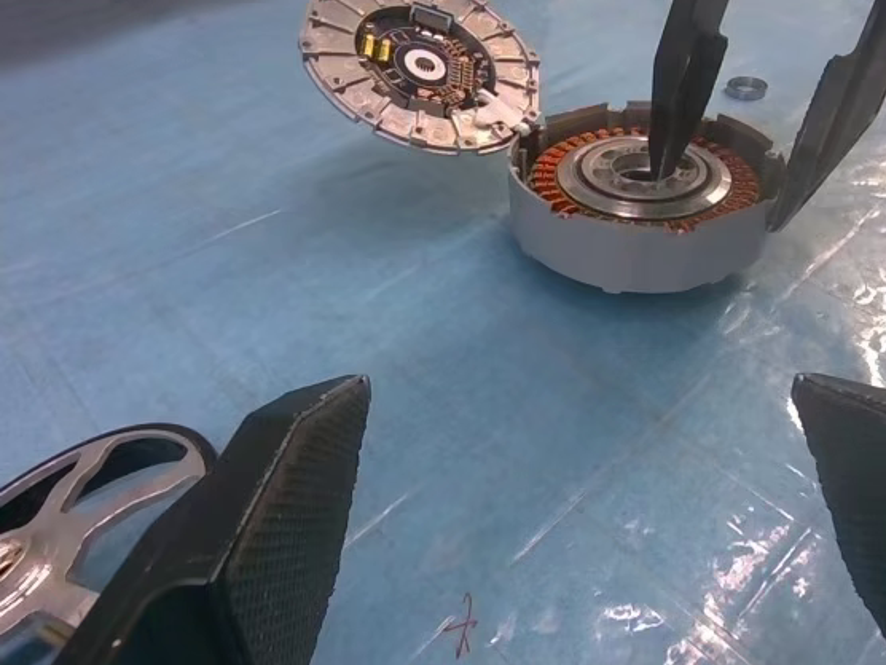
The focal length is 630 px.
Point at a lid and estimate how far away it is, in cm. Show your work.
Position in the image: (416, 59)
Opposite edges: (305, 21), (537, 102)
Apparent size = sqrt((537 - 305)^2 + (102 - 21)^2) = 246 px
Actual size: about 9.0 cm
Depth = focal length * actual size / apparent size = 630 * 9.0 / 246 = 23.0 cm
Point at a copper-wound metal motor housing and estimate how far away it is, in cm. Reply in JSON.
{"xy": [614, 230], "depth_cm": 19.4}
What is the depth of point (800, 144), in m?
0.177
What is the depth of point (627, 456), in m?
0.178
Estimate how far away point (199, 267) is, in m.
0.252
